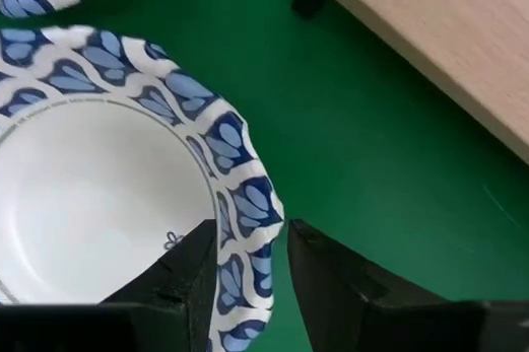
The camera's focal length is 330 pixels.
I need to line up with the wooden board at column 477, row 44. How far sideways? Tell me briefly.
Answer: Approximately 7.3 cm right.
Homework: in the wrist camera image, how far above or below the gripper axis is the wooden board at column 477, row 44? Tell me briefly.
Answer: 6.2 cm up relative to the gripper axis.
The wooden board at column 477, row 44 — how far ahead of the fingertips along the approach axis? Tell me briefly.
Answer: Around 2.5 cm forward.
